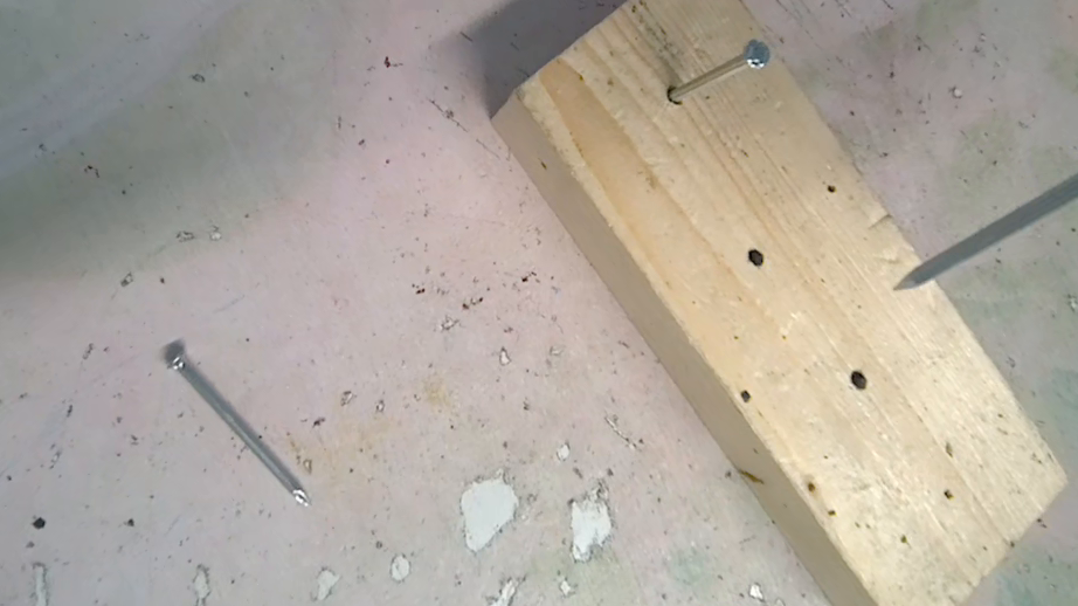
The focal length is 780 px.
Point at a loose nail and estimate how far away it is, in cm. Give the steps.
Pixel: (235, 424)
Opposite edges: (169, 346), (305, 505)
Size in the image = sqrt((305 - 169)**2 + (505 - 346)**2) = 209 px
Actual size ~ 6.2 cm
Depth = focal length * actual size / size in the image = 780 * 6.2 / 209 = 23.1 cm
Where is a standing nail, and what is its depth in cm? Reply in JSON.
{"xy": [719, 69], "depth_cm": 24.0}
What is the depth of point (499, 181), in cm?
26.8
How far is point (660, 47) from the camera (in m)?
0.242
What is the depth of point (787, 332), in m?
0.240
